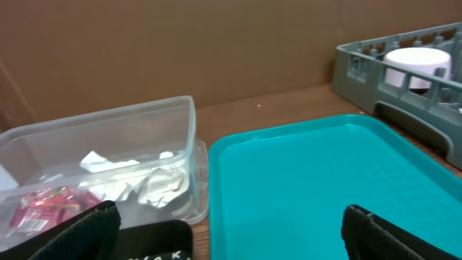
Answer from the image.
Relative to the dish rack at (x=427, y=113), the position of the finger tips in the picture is lower.
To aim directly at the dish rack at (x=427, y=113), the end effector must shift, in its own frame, down.
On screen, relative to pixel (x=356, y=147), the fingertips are lower.
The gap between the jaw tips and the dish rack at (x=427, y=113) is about 38.9 cm.
